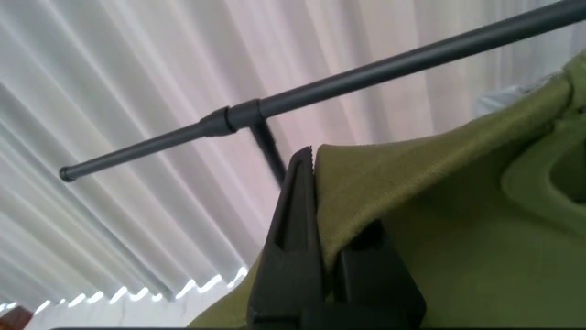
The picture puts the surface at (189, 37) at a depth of ninety-nine centimetres.
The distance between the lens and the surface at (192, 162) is one hundred thirty-two centimetres.
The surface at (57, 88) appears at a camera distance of one hundred fifteen centimetres.
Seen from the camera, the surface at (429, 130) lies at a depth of one hundred ten centimetres.
